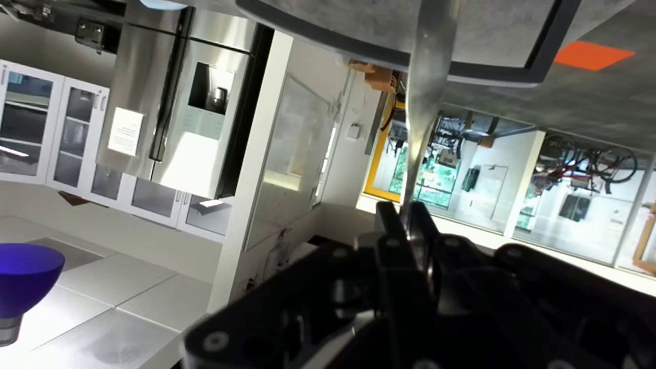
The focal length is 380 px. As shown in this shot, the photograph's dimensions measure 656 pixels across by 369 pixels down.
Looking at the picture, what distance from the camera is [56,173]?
337.9cm

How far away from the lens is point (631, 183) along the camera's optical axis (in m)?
6.042

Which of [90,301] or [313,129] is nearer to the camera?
[90,301]

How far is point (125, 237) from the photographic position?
355.8cm

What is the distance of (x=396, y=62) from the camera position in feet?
0.839

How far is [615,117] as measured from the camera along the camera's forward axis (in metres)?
4.694

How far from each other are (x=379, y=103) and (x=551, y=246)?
3872 mm

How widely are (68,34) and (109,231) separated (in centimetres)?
187.4

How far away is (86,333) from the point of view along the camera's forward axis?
2397mm

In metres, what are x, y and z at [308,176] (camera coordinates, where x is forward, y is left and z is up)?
(4.142, 0.244, 0.093)

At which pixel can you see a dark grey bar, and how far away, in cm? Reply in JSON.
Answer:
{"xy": [328, 39], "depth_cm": 25.6}

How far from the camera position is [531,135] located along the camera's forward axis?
6305mm

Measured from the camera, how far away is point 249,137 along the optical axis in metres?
2.759

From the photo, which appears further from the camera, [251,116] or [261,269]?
[261,269]

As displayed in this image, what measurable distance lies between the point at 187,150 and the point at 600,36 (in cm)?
314.4

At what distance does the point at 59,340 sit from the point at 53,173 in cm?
172.4

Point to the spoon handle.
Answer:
(432, 50)

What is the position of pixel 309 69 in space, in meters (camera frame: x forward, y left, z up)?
(3.079, 0.173, 0.947)

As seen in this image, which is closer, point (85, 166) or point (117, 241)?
point (85, 166)
